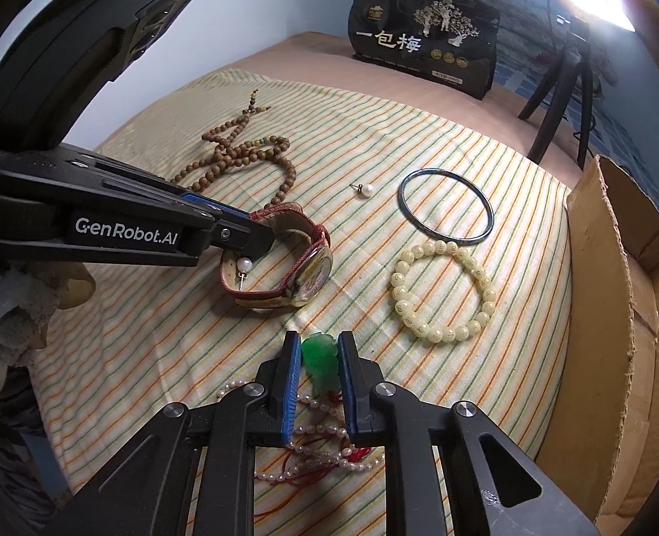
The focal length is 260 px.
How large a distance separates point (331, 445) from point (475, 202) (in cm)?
17.5

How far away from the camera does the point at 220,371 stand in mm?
116

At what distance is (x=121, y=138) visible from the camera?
268mm

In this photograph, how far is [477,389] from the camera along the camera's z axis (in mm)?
104

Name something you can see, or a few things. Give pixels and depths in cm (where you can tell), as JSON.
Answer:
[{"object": "watch", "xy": [298, 269], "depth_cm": 11.9}, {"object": "green jade pendant", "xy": [322, 359], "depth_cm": 11.2}, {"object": "black bag", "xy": [423, 41]}, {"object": "pearl stud", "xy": [243, 265], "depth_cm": 14.1}]

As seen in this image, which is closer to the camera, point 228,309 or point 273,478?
point 273,478

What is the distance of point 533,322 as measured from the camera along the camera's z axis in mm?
116

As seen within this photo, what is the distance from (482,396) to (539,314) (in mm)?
63

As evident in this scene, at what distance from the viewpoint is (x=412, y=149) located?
0.632ft

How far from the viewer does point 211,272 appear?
5.71 inches

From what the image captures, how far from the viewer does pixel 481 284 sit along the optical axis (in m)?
0.13

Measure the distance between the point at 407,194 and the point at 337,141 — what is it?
3.12 inches

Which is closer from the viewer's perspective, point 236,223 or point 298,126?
point 236,223

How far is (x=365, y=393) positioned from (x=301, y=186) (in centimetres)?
14.1

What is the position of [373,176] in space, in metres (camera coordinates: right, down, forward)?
(0.032, -0.064, 0.177)

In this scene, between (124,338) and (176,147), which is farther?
(176,147)

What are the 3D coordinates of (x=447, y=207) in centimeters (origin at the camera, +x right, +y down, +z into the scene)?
(7.9, -4.0, 16.1)

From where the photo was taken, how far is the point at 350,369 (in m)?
0.09
